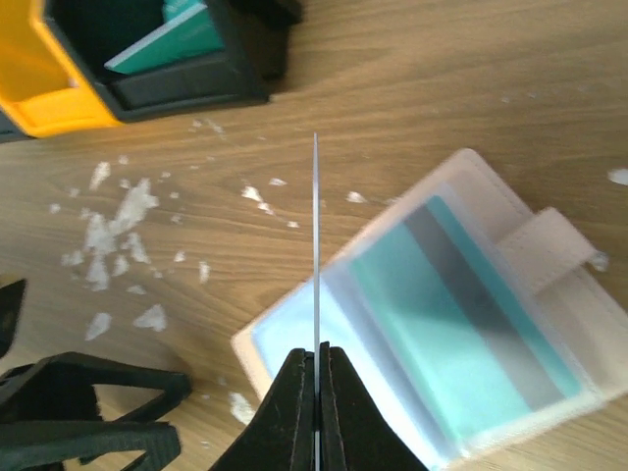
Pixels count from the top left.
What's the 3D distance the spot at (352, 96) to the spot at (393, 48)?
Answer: The direct distance between the spot at (352, 96) and the spot at (393, 48) works out to 29 millimeters.
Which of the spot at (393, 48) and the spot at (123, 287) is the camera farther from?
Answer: Ranking the spot at (393, 48) and the spot at (123, 287) by depth, the farther comes out as the spot at (123, 287).
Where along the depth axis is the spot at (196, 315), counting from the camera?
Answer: The distance from the camera to the spot at (196, 315) is 241 millimeters.
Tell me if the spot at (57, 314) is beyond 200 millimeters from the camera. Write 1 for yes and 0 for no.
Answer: 1
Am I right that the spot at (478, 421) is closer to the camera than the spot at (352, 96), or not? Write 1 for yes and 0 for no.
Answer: 1
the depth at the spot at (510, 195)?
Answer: The depth of the spot at (510, 195) is 154 millimeters.
